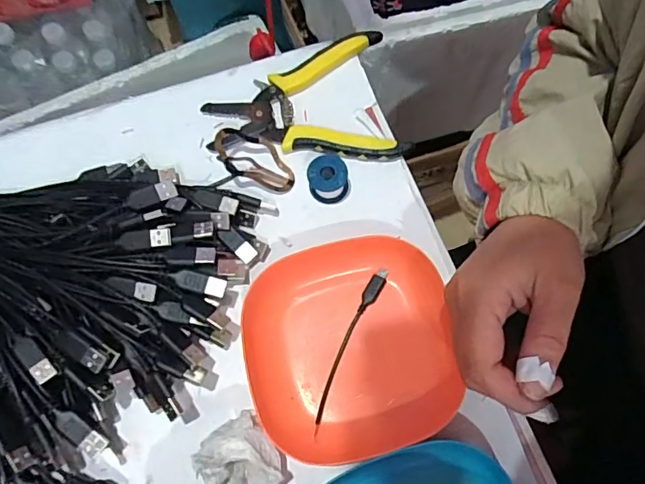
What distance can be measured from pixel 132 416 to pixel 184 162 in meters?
0.191

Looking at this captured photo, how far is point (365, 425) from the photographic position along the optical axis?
1.093 feet

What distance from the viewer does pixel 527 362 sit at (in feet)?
0.809

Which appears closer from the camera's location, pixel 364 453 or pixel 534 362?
pixel 534 362

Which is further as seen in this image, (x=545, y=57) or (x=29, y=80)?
(x=29, y=80)

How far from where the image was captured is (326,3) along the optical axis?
564 millimetres

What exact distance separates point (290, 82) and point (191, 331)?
0.698 feet

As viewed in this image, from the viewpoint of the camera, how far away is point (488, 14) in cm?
47.8

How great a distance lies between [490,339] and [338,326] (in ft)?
0.434

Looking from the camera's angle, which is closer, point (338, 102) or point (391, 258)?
point (391, 258)

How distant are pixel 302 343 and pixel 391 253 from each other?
90 mm

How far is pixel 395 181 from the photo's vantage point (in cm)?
39.9

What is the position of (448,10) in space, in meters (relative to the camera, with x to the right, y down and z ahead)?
(0.121, -0.220, 0.473)

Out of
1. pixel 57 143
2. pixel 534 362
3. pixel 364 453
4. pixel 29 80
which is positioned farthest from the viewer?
pixel 29 80

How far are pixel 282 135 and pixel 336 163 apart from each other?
61 mm

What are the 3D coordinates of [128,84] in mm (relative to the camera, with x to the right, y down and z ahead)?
(-287, -235, 784)

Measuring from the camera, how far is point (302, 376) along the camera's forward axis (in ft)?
1.153

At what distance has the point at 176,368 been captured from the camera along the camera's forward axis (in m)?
0.331

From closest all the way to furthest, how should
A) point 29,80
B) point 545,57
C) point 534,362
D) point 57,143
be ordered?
1. point 534,362
2. point 545,57
3. point 57,143
4. point 29,80

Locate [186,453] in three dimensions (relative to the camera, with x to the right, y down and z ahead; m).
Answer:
(-0.089, 0.139, 0.343)

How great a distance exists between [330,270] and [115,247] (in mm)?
145

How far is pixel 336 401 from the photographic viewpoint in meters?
0.344

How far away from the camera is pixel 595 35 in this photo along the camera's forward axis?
1.112 feet
